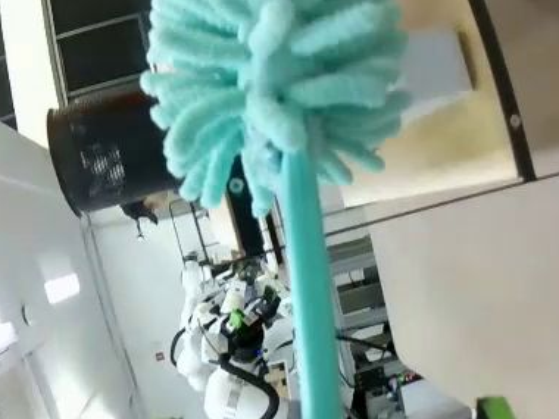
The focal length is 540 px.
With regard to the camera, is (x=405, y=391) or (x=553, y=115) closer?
(x=553, y=115)

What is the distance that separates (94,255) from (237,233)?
6403mm

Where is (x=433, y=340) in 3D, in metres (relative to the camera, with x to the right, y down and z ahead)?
(0.296, 0.245, 0.976)

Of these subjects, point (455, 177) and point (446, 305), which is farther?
point (446, 305)

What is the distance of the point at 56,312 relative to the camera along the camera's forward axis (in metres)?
4.55

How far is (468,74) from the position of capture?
1.133 ft

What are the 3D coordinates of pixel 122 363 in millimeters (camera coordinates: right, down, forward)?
(-1973, 1917, 6339)

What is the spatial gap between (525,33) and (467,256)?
14.84 inches

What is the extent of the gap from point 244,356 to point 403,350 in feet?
1.21

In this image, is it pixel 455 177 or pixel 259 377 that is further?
pixel 259 377

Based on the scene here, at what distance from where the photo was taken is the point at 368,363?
9.092 ft

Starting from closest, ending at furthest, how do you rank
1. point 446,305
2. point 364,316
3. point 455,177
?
point 455,177 → point 446,305 → point 364,316

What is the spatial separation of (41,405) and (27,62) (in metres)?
3.69

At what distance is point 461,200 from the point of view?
0.76 m

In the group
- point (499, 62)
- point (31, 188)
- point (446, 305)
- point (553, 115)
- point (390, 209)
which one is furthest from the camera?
point (31, 188)

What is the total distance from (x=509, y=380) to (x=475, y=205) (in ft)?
0.84

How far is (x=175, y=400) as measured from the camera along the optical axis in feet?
21.26

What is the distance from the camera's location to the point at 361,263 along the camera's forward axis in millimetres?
3065

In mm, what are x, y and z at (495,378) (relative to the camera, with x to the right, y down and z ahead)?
(330, 249, 740)

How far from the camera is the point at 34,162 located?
5106 mm

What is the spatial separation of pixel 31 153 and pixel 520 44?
532.8 centimetres

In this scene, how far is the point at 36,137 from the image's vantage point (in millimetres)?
5448

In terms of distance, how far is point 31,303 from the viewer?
156.45 inches
